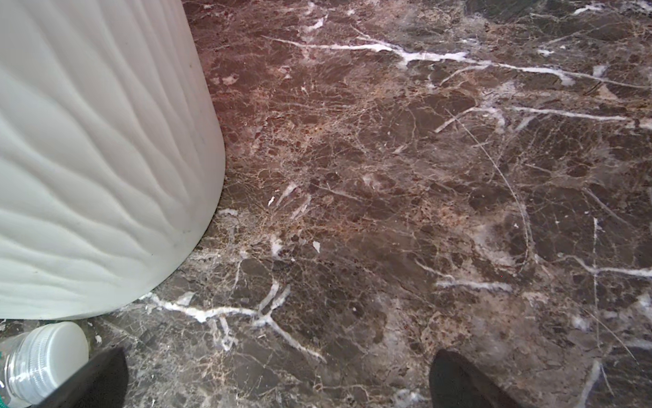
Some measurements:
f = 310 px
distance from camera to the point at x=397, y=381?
about 0.209m
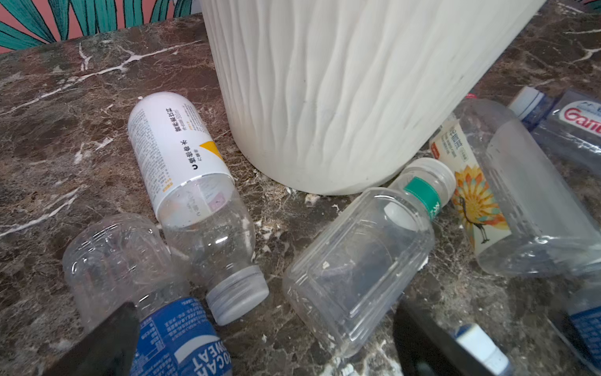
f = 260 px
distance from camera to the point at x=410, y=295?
about 0.232m
